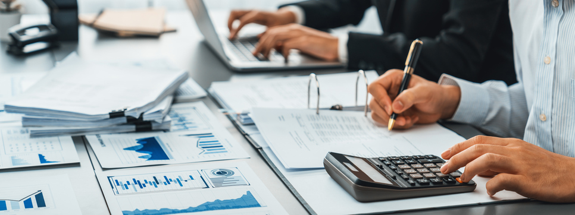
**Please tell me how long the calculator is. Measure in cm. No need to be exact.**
16 centimeters

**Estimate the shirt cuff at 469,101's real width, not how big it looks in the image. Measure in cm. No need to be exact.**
7 centimeters

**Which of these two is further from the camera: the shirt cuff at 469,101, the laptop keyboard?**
the laptop keyboard

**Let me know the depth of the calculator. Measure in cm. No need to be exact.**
82 centimeters

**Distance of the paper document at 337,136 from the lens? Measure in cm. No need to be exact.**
95 centimeters

